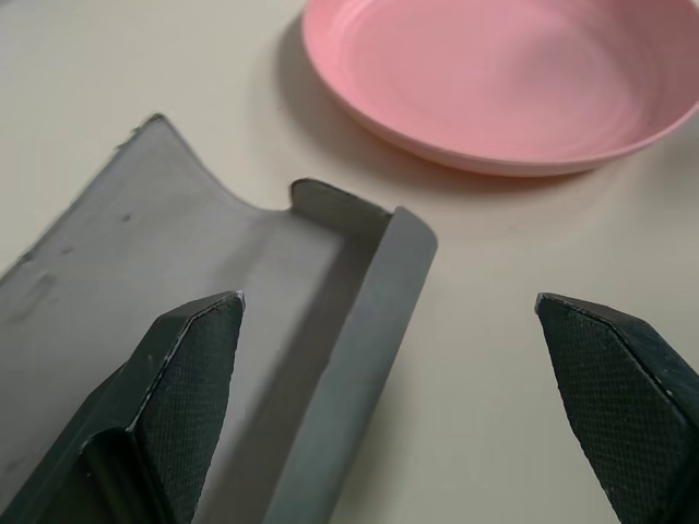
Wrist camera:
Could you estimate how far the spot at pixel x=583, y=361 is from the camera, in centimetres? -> Maybe 8.2 cm.
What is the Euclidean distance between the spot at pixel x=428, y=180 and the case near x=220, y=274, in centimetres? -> It's about 9.9 cm.
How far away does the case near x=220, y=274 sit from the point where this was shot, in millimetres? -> The camera is 173 mm from the case near x=220, y=274.
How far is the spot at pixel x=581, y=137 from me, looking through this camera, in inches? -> Approximately 7.9 in.
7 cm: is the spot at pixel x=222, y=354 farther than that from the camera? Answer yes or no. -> Yes.
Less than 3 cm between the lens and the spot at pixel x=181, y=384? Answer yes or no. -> No.
